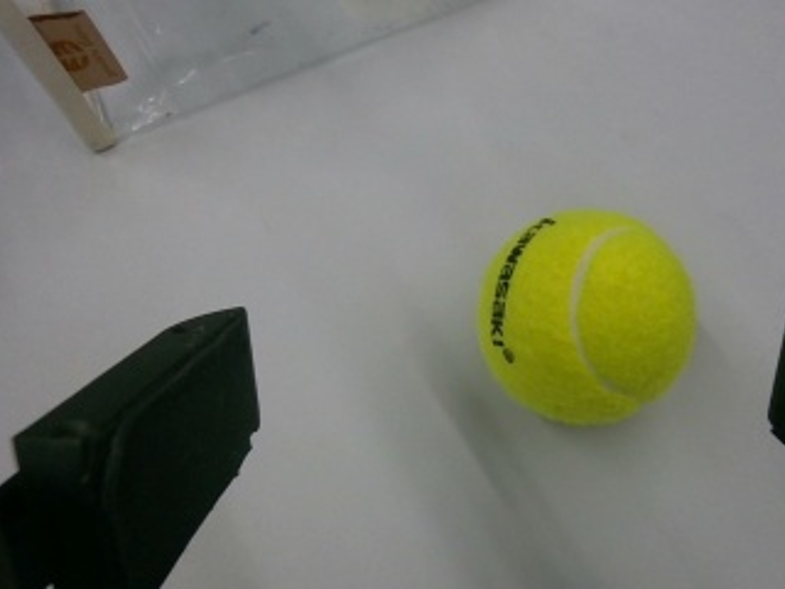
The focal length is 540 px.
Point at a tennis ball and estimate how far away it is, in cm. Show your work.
Position in the image: (585, 298)
Endpoints: (479, 317), (693, 317)
Apparent size = 693 - 479 = 214 px
True size ~ 5.9 cm
Distance = focal length * true size / apparent size = 540 * 5.9 / 214 = 14.9 cm
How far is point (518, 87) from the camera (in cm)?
24.7
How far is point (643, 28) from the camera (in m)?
0.26
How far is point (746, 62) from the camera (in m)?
0.26
